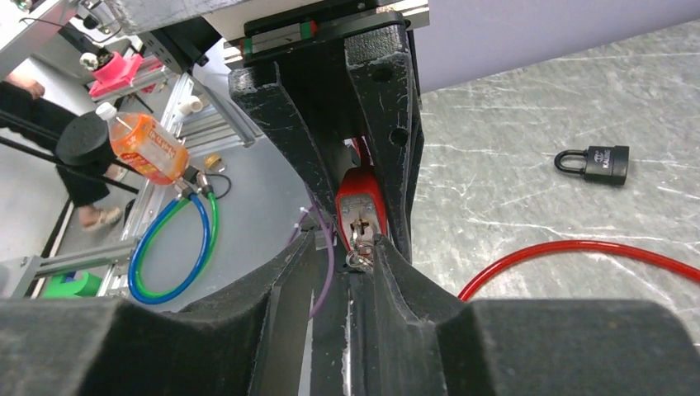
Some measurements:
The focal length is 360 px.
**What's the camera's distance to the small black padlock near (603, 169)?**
48.3 centimeters from the camera.

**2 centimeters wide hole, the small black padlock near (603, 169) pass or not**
no

